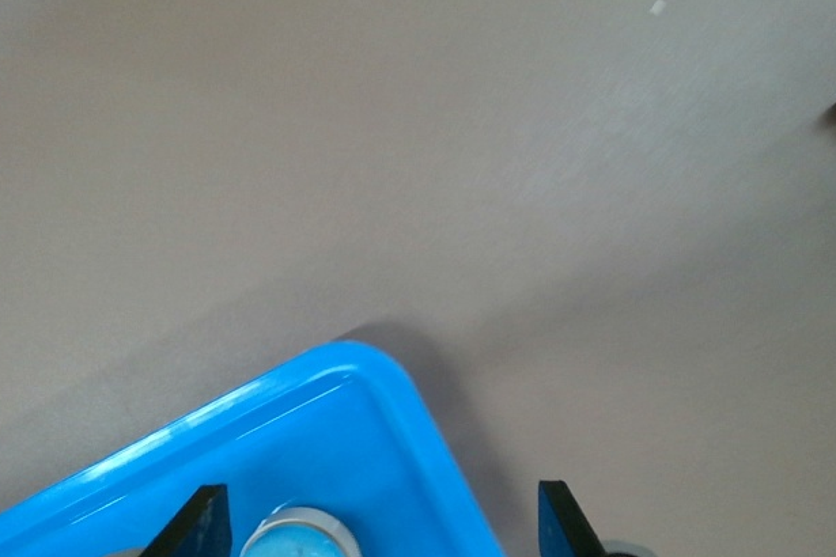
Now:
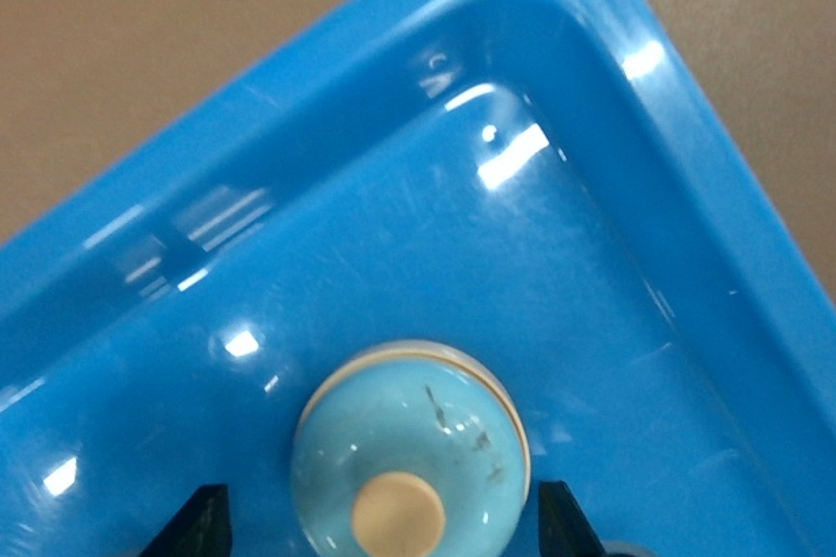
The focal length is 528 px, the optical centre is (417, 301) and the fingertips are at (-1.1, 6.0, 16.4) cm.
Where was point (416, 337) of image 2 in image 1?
[310, 506]
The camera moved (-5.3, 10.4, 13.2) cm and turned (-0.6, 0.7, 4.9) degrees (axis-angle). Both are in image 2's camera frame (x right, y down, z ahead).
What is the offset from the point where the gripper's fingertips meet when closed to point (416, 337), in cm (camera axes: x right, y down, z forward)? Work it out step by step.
Same point in image 1: (310, 506)
Lens distortion: small
Without the rotation = (310, 506) rotated by (0.6, -0.7, -4.9) degrees = (321, 509)
Disparity in y = 509 − 337 = 172 px
Pixels from centre = 509 − 301 = 208 px
Depth = (focal length × move down − pixels from centre × move ahead) / disparity = (528 × 10.4 − 208 × 13.2) / 172 = (5491.2 − 2745.6) / 172 = 2745.6 / 172 = 16.0 cm
Right of the camera = (x − centre x) × depth / focal length = (416 − 417) × 16.0 / 528 = 0.0 cm
Down from the camera = (y − centre y) × depth / focal length = (337 − 301) × 16.0 / 528 = 1.1 cm
From the fingertips = (right, down, depth) − fingertips = (0.0, 1.1, 16.0) − (-1.1, 6.0, 16.4) = (1.1, -4.9, -0.4) cm
Between the fingers? no
